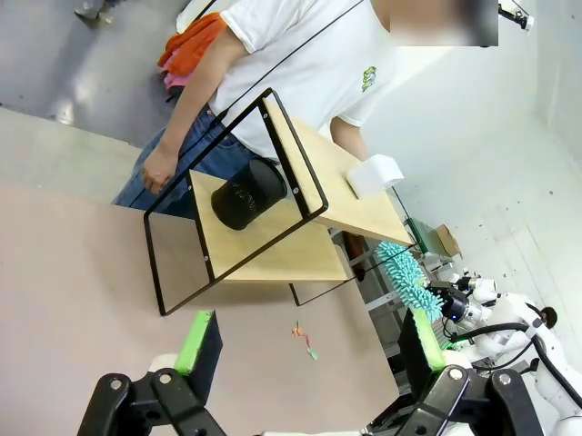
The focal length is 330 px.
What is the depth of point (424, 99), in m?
2.291
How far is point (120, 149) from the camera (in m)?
1.804
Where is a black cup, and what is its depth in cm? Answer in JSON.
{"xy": [257, 186], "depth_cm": 48.7}
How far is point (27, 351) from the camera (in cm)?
31.7
